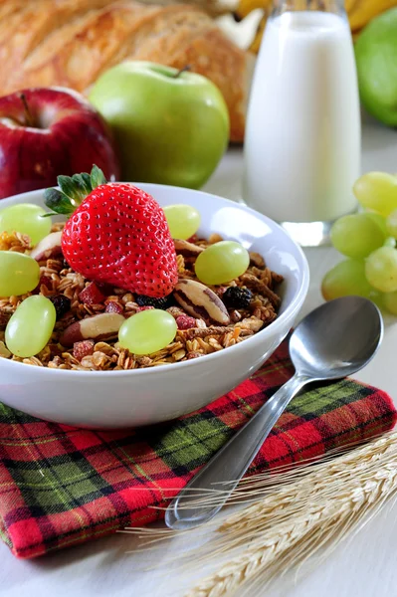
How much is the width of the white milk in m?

0.055m.

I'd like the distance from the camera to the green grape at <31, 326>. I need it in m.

0.416m.

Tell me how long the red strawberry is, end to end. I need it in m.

0.060m.

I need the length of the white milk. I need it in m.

0.105m.

